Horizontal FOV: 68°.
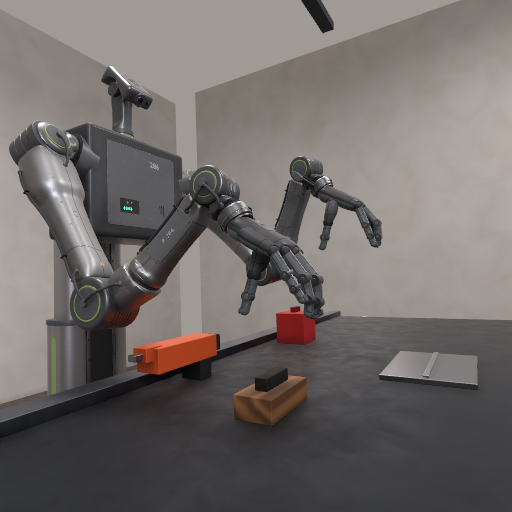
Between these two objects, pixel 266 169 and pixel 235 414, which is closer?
pixel 235 414

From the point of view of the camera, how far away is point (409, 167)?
3796 mm

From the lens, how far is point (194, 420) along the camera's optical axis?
609mm

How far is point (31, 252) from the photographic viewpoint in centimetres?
361.6

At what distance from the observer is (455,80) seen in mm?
3607

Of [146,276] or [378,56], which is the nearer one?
[146,276]

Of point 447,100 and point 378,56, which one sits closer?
point 447,100

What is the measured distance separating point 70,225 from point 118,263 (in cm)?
48.2

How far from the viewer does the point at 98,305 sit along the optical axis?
2.342 feet

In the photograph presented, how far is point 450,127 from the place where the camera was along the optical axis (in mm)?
3619

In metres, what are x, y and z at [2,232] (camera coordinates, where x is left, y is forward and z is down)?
(2.288, 3.403, -0.212)

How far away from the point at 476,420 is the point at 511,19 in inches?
164.67

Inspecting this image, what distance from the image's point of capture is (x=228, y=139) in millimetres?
4922

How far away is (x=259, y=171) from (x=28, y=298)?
9.365 feet

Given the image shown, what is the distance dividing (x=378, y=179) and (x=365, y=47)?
56.94 inches

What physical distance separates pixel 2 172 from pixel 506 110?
459.6cm

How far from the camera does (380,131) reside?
3948mm

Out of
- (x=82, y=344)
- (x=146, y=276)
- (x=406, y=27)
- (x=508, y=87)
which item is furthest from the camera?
(x=406, y=27)

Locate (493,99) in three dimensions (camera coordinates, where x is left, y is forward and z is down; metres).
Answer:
(-2.171, 3.447, -1.431)

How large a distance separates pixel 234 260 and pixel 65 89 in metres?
2.664

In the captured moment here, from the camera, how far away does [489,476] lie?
0.415 metres

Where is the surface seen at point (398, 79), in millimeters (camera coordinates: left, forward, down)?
(-1463, 3870, -1812)

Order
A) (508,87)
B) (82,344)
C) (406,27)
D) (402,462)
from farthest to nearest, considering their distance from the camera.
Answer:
(406,27), (508,87), (82,344), (402,462)
